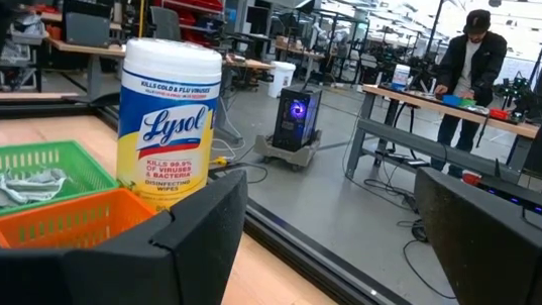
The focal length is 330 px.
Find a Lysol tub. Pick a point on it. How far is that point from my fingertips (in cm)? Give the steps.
Where the fingertips would meet: pixel (330, 180), depth: about 10.9 cm
Lysol tub: pixel (171, 117), depth: about 33.8 cm
Forward = object depth - fingertip depth = 33.8 - 10.9 = 22.9 cm
Right of the fingertips: about -14.3 cm
Down from the fingertips: about -2.6 cm
Straight-line distance = sqrt(forward^2 + right^2 + down^2) = sqrt(22.9^2 + (-14.3)^2 + (-2.6)^2) = 27.1 cm
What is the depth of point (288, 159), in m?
2.79
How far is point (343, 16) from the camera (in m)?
4.98
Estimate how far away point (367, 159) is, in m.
3.37
